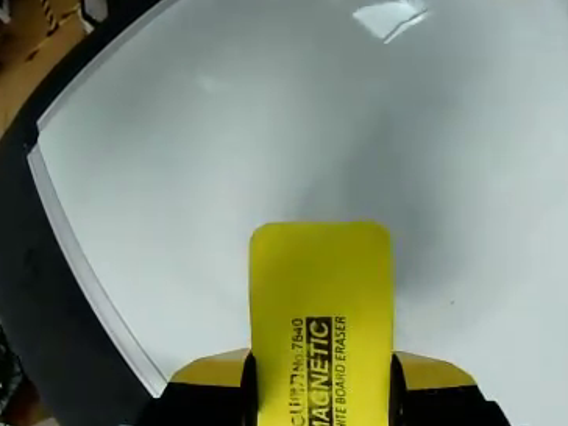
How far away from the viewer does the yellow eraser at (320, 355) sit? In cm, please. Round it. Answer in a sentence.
It's about 9 cm away.
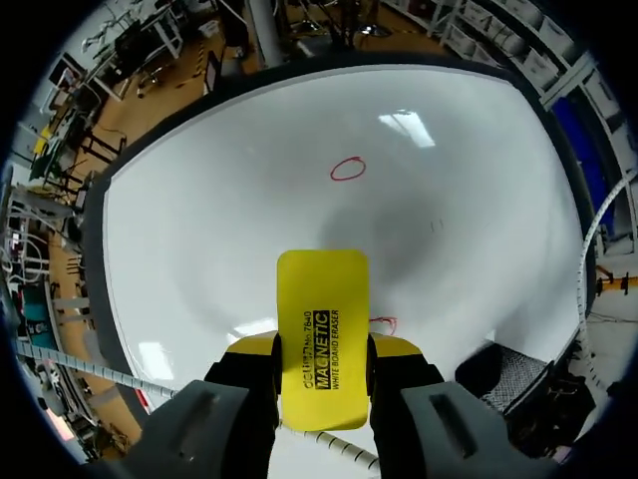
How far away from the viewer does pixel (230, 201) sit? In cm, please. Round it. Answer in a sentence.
It's about 20 cm away.
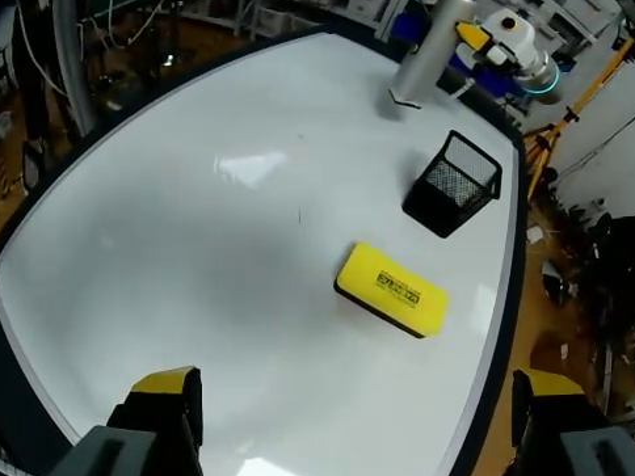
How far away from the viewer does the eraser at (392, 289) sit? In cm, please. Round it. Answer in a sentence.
It's about 26 cm away.
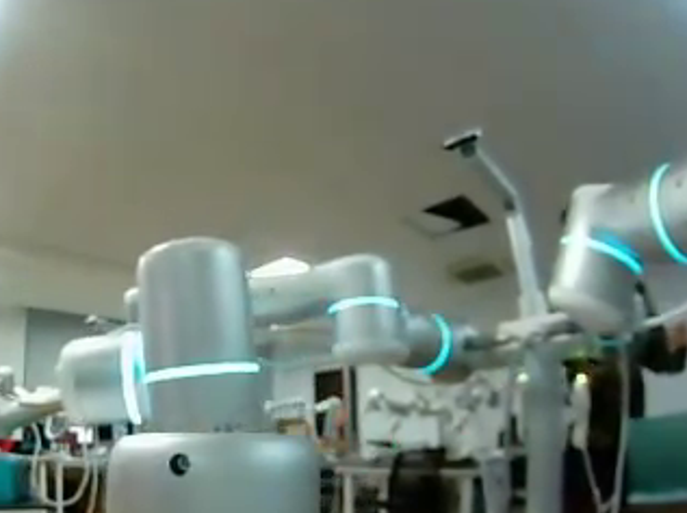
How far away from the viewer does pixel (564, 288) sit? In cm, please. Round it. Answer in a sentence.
It's about 56 cm away.
